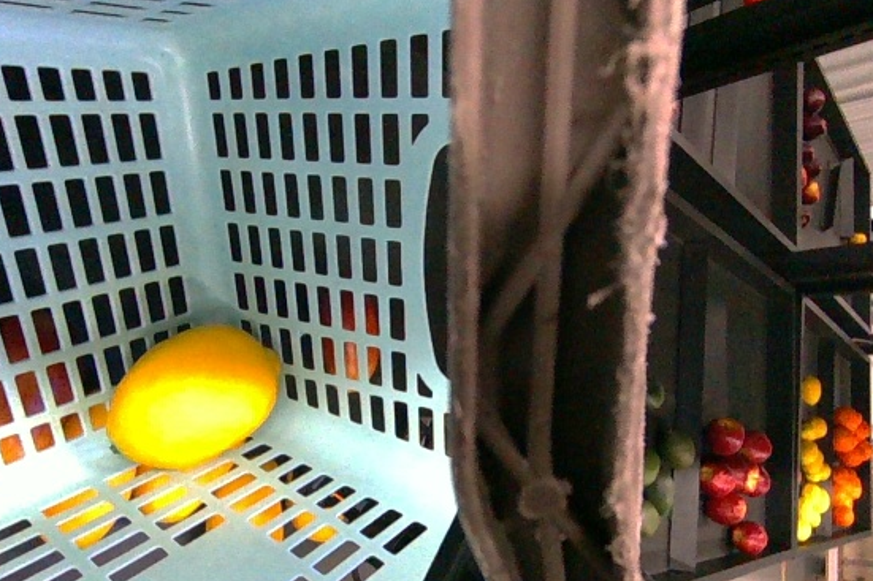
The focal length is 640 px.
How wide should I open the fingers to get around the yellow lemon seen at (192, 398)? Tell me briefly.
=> The yellow lemon seen at (192, 398): about 3.2 inches.
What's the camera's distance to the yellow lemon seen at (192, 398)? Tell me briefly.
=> Roughly 11.5 inches.
